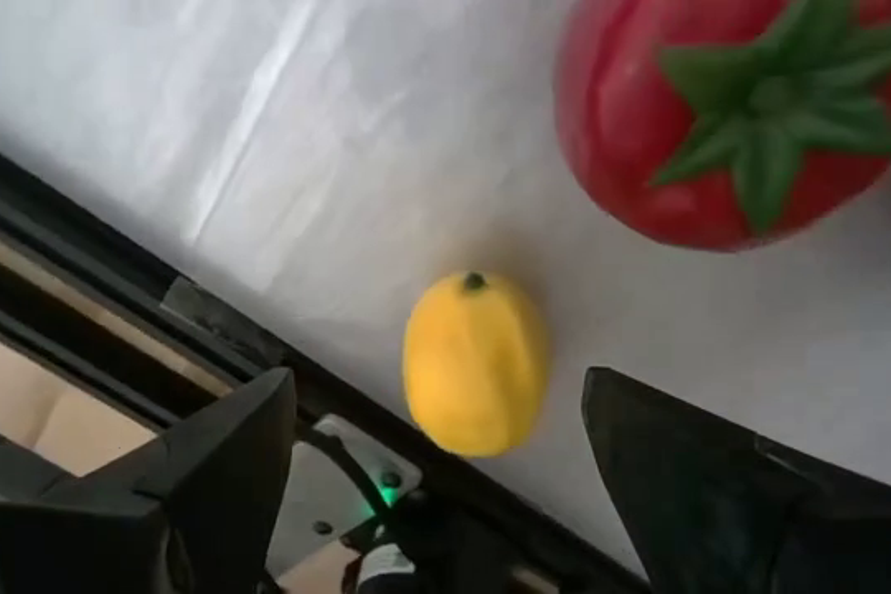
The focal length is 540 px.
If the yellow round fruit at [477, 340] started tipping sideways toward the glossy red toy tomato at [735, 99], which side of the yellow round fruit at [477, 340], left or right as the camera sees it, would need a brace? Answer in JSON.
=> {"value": "right"}
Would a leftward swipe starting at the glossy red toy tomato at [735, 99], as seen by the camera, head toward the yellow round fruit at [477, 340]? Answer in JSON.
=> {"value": "yes"}
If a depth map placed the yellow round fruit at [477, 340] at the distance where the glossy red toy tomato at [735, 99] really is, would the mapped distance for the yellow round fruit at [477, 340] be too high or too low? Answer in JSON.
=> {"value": "too low"}
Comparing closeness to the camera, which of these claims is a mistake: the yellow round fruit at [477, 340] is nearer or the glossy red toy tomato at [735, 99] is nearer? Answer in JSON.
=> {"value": "the yellow round fruit is nearer"}
